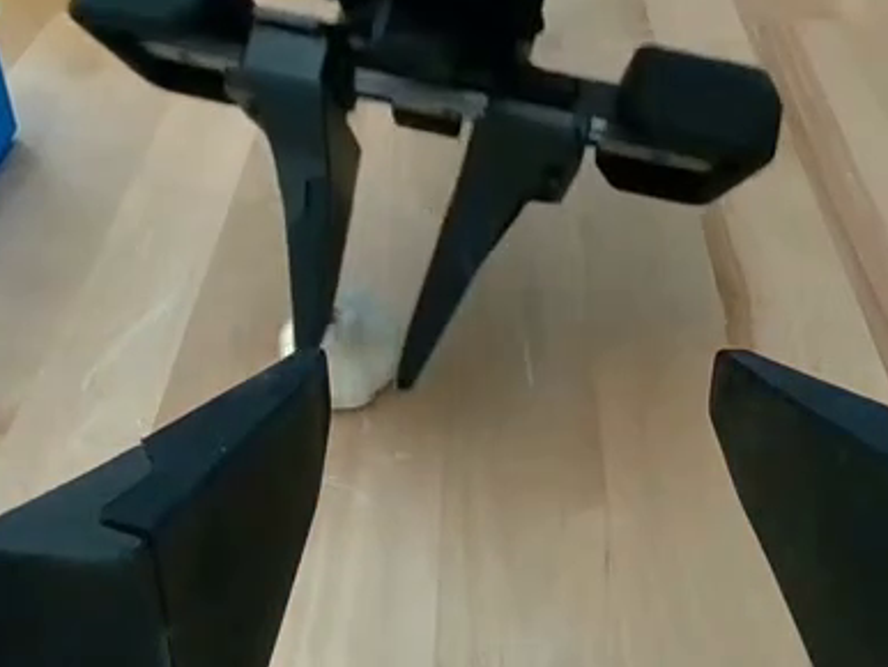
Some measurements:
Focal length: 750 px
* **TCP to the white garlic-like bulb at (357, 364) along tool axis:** 4.6 in.
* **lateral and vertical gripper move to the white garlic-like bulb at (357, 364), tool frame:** Left by 1.6 in and down by 2.2 in.
